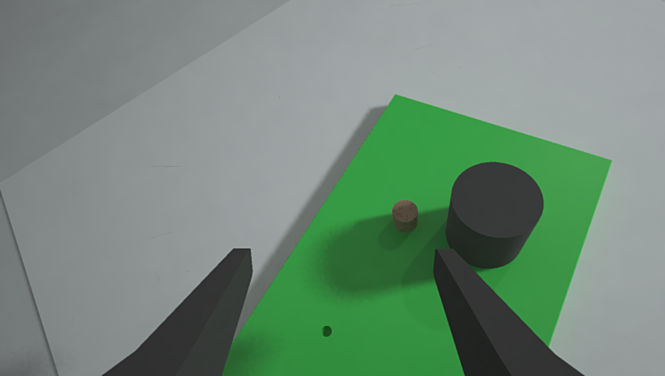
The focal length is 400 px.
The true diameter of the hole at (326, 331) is 0.5 centimetres.
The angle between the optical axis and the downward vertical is 32°.
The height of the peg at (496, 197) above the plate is 3.5 centimetres.
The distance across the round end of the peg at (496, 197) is 3.5 centimetres.
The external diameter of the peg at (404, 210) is 1.2 centimetres.
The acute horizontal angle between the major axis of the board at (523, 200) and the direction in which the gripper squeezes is 59°.
